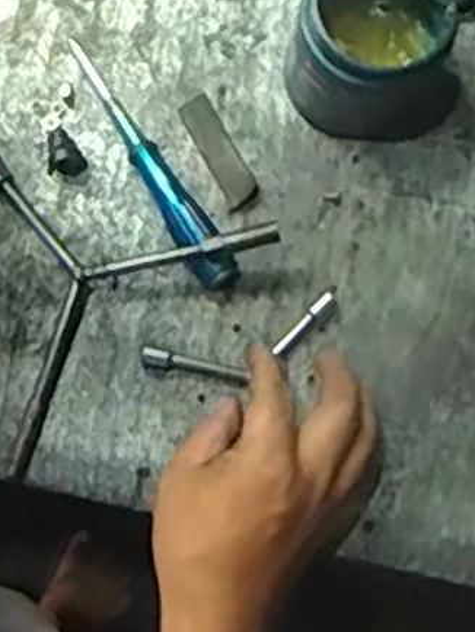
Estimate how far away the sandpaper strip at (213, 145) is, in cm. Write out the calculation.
Edge pixels: (191, 98), (247, 205)
Actual span ≈ 8.1 cm
Apparent span = √((247 - 191)² + (205 - 98)²) = 121 px
Focal length ≈ 1020 px
Depth = focal length × actual span / apparent span = 1020 × 8.1 / 121 = 68.3 cm
